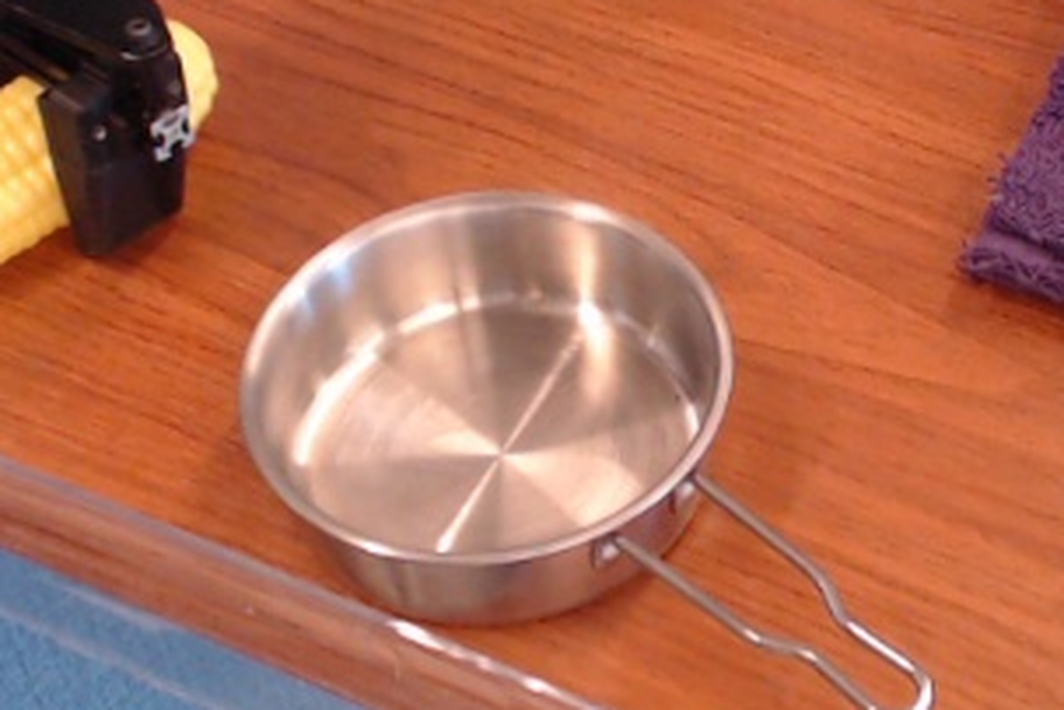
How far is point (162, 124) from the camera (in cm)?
45.0
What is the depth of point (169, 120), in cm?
45.1
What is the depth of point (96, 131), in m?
0.449
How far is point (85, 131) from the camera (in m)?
0.447
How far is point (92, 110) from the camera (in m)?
0.445
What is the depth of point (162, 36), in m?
0.438
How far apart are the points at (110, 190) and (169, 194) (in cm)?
2.8
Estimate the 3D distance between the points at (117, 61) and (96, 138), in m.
0.017
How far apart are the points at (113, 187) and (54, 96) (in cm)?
2.5
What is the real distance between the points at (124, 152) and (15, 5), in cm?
3.8
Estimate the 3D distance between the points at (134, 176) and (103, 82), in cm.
3.5
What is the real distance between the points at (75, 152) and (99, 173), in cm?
0.7
